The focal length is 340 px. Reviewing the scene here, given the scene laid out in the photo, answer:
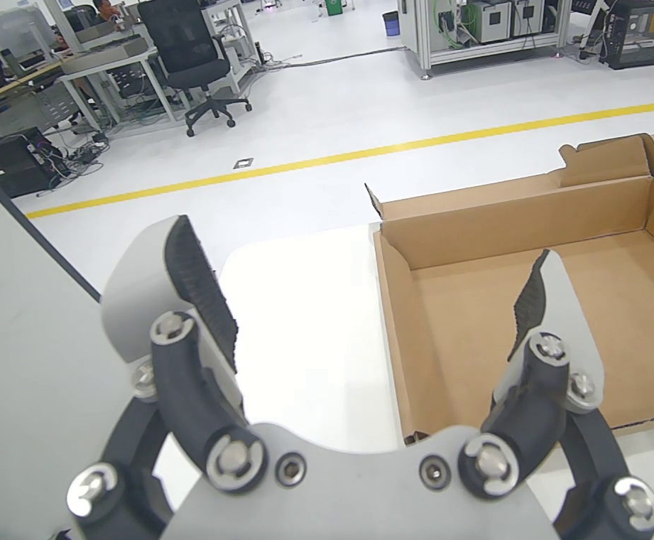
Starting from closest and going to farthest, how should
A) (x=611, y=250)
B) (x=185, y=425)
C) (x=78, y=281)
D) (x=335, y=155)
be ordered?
1. (x=185, y=425)
2. (x=611, y=250)
3. (x=78, y=281)
4. (x=335, y=155)

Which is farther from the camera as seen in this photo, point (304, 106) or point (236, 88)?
point (236, 88)

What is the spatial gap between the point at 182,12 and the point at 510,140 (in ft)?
8.905

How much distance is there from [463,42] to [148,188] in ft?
8.994

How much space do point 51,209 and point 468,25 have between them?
354.4cm

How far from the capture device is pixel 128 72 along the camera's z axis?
3.328m

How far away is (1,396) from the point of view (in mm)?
394

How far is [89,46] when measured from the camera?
10.385ft

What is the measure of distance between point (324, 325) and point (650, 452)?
295 millimetres

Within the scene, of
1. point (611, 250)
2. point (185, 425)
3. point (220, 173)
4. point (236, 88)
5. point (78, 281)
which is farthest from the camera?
point (236, 88)

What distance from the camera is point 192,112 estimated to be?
9.876ft

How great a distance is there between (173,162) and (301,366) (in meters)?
2.675

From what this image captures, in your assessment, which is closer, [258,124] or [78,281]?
[78,281]

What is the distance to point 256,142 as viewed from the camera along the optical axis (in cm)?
250.6

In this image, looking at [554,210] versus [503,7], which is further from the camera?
[503,7]

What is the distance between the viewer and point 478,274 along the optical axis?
0.370 meters

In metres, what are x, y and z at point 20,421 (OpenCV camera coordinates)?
(-0.348, 0.172, 0.409)

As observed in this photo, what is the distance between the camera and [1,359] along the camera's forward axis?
0.409 meters

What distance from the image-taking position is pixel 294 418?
0.321 metres

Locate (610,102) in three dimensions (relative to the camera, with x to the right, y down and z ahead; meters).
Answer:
(1.780, -1.042, 1.817)

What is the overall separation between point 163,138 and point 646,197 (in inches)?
132.91

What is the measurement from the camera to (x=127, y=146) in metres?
3.076

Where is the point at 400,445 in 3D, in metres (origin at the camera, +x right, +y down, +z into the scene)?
(0.059, 0.142, 0.282)
